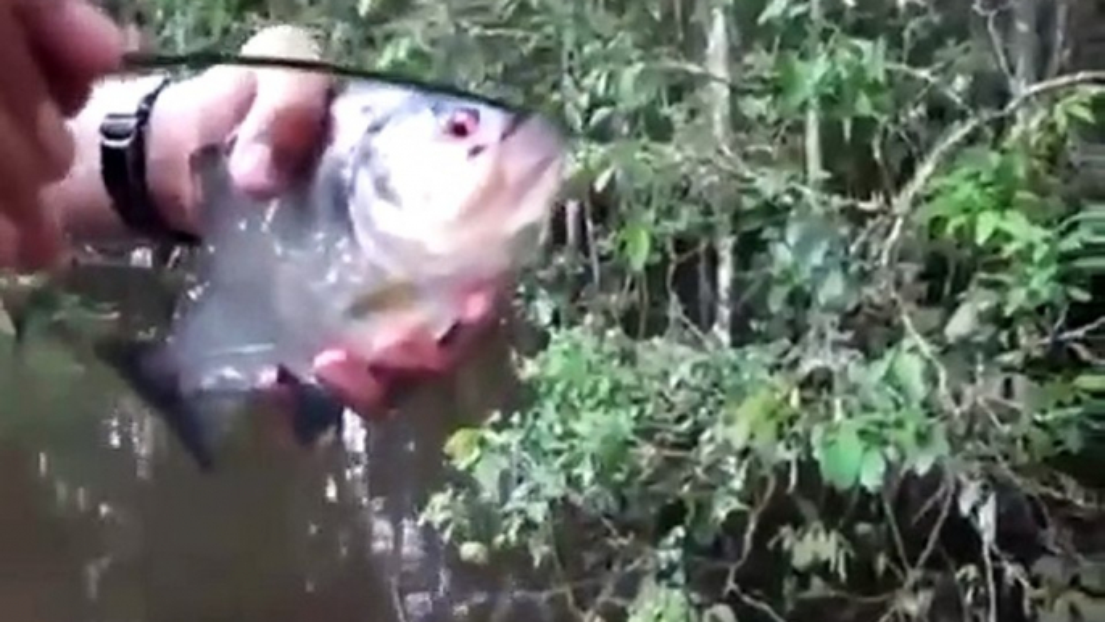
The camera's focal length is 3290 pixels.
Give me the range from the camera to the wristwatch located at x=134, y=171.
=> approx. 1.38 m
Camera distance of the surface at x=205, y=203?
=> approx. 1.40 m
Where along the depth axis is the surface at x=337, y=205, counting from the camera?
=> approx. 1.39 m
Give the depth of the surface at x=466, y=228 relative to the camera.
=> approx. 1.39 m
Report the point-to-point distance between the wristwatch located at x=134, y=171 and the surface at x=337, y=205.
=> approx. 0.09 m
